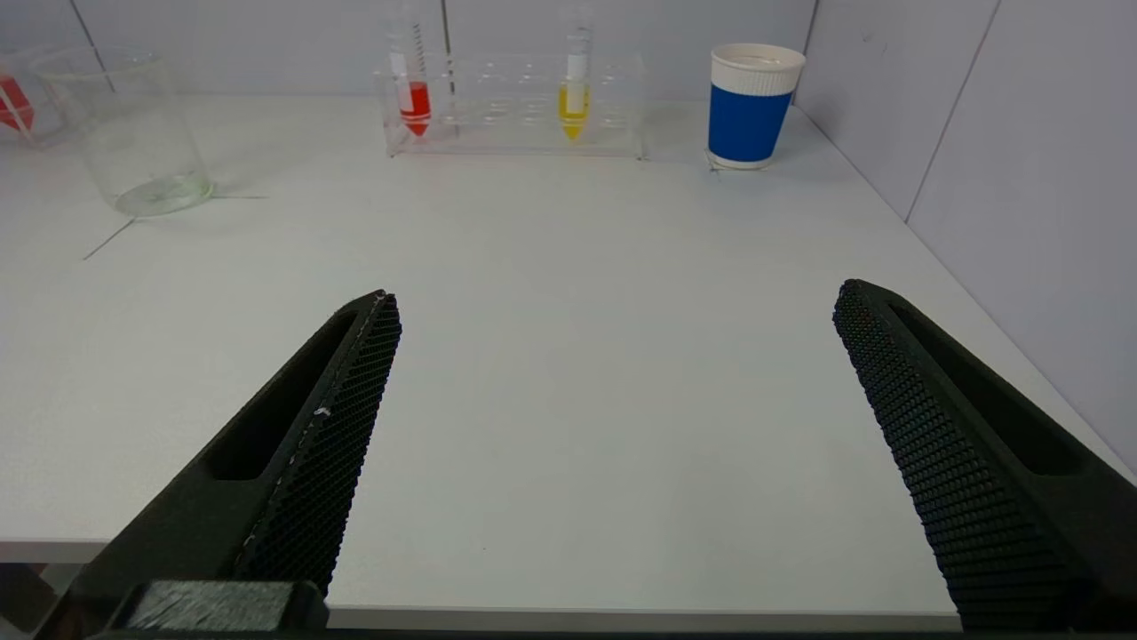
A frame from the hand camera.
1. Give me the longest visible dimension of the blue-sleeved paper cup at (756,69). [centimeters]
10.7 cm
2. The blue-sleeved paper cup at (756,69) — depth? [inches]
17.9 in
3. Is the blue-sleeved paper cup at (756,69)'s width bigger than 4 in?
no
